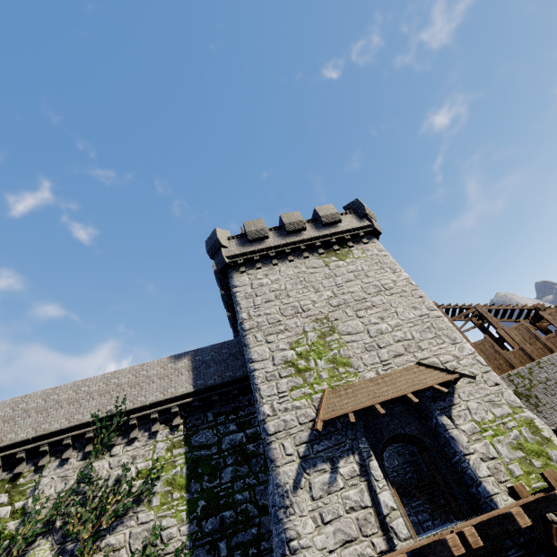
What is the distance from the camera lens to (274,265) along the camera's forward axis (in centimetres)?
1737

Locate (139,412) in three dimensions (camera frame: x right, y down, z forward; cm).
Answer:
(-690, 665, 1426)

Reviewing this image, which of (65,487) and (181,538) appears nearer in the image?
(181,538)

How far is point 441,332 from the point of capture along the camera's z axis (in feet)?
43.6

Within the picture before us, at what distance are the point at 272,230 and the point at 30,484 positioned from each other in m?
17.5

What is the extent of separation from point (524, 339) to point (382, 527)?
40.3 ft

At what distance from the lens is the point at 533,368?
13352 mm

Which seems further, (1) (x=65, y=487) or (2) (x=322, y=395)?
(1) (x=65, y=487)

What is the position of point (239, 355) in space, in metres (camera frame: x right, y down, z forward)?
(-2.15, 4.32, 16.01)

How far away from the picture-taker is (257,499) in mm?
11711

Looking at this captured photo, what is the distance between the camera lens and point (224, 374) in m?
15.3

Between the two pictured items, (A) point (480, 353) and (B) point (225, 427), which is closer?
(B) point (225, 427)

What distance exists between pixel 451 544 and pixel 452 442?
12.9 ft

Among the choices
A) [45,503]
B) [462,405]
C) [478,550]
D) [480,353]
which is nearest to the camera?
[478,550]

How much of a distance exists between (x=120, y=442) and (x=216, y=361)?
18.6ft

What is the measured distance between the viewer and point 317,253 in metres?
18.0

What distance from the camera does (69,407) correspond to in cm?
1458

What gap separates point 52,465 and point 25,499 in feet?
4.37

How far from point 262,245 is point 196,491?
12891 millimetres

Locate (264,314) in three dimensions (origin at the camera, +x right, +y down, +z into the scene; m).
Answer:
(-0.74, 1.87, 14.80)

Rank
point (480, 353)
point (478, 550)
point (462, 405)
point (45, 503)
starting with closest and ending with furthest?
point (478, 550) < point (462, 405) < point (45, 503) < point (480, 353)

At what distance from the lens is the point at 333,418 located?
10.4 metres

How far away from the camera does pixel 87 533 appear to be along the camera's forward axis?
11343mm
